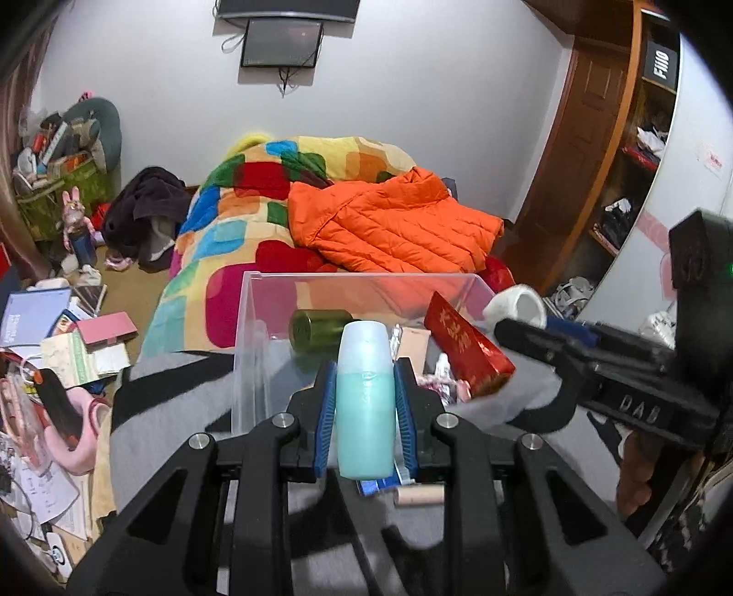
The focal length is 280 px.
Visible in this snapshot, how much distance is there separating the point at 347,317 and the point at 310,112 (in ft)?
5.06

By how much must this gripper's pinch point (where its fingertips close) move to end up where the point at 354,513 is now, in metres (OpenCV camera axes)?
(-0.009, 0.122, 0.029)

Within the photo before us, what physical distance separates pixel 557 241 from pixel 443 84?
1.45 meters

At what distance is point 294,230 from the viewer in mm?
602

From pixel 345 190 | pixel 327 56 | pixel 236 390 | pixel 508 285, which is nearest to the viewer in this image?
pixel 236 390

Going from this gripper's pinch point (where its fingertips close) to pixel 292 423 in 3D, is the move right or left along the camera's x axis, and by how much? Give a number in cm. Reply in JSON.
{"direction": "left", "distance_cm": 2.2}

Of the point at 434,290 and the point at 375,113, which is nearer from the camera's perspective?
the point at 434,290

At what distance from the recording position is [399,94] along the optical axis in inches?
54.50

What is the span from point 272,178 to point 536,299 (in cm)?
72.7

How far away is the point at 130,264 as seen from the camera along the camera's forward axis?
0.66 metres

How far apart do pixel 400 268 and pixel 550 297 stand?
4.542 feet

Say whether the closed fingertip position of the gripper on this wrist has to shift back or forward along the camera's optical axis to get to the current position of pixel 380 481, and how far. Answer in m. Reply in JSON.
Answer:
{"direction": "forward", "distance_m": 0.047}

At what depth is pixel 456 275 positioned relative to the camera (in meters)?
0.31

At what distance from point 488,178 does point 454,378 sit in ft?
7.19

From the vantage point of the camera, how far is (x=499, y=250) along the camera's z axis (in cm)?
208.8

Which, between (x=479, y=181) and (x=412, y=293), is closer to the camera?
(x=412, y=293)

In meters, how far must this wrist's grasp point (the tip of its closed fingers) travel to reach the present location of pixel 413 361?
0.16

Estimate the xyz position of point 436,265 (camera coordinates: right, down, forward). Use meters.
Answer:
(0.136, -0.060, 0.535)

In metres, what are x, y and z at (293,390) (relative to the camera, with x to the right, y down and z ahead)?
(-0.066, 0.085, 0.238)

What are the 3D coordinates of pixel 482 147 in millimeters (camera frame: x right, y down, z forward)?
(867, -1112, 1776)

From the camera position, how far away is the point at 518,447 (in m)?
0.06

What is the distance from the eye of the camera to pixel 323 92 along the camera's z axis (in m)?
1.27

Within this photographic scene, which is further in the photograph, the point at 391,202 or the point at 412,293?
the point at 391,202

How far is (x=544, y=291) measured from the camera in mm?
1412

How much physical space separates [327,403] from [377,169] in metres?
0.87

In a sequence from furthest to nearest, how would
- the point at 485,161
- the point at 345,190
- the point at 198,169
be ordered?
1. the point at 485,161
2. the point at 198,169
3. the point at 345,190

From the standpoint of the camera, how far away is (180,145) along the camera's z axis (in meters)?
1.18
